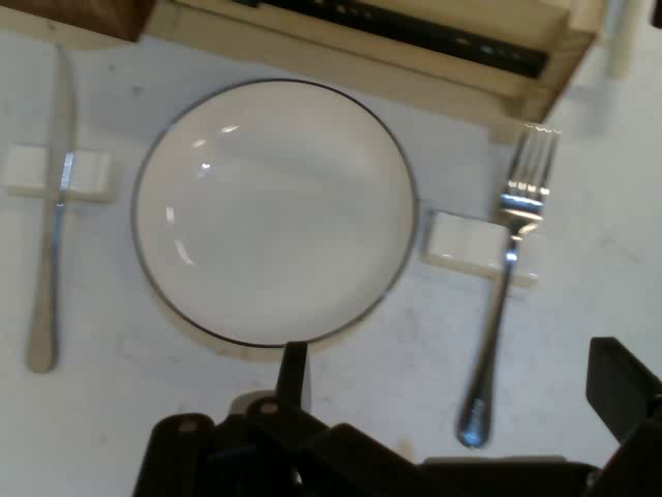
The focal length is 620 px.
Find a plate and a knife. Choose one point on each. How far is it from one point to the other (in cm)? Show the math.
Plate: pixel (274, 212), depth ≈ 43.0 cm
Knife: pixel (52, 217), depth ≈ 43.6 cm
Gap across the image ≈ 15.4 cm
Depth gap = 43.6 - 43.0 = 0.6 cm
Total distance = √(gap across the image² + depth gap²) = √(15.4² + 0.6²) = 15.4 cm
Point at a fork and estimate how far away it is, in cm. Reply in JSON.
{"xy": [506, 281], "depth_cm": 40.7}
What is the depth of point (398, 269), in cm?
40.7
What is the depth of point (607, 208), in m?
0.43
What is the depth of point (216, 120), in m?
0.43
